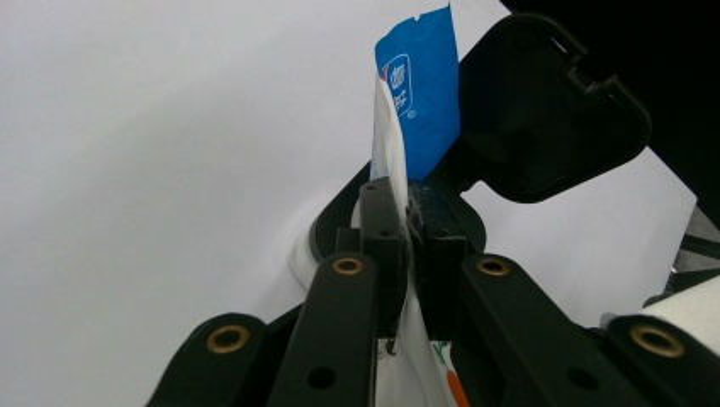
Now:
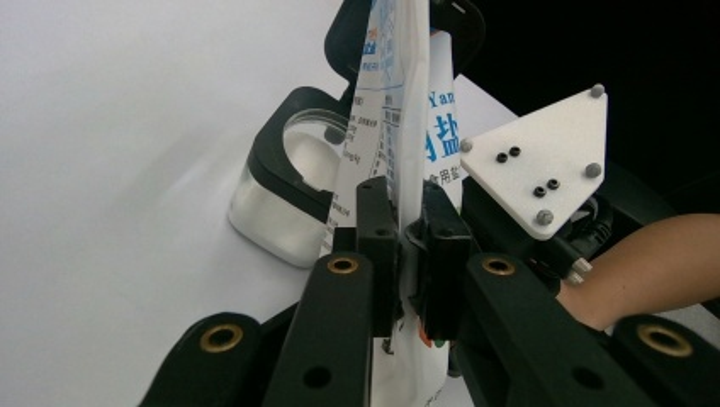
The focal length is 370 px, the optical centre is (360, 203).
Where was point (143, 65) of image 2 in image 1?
[242, 74]
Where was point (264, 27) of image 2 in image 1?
[376, 33]
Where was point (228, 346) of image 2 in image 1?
on the gripper
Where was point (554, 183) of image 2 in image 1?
out of view
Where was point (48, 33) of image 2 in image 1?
[162, 35]
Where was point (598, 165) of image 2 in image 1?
out of view
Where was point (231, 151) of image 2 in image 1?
[310, 181]
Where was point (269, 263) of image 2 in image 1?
hidden
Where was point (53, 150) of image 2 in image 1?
[143, 163]
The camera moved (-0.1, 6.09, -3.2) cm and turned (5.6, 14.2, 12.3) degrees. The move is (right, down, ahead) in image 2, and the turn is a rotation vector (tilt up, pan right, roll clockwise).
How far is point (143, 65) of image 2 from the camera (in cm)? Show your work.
Same point in image 1: (242, 74)
Lens distortion: small
With the camera's turn undone = (242, 74) rotated by (-5.6, -14.2, -12.3) degrees = (111, 140)
Shift in y = 140 - 65 = 75 px
Pixels from centre = 140 - 203 = -63 px
Depth = (focal length * move down - pixels from centre * move ahead) / shift = (370 * 6.09 - (-63) * (-3.2)) / 75 = (2253.3 - 201.6) / 75 = 2051.7 / 75 = 27.4 cm
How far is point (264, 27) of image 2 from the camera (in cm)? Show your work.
Same point in image 1: (376, 33)
Lens distortion: small
With the camera's turn undone = (376, 33) rotated by (-5.6, -14.2, -12.3) degrees = (252, 81)
Shift in y = 81 - 27 = 54 px
Pixels from centre = 81 - 203 = -122 px
Depth = (focal length * move down - pixels from centre * move ahead) / shift = (370 * 6.09 - (-122) * (-3.2)) / 54 = (2253.3 - 390.4) / 54 = 1862.9 / 54 = 34.5 cm
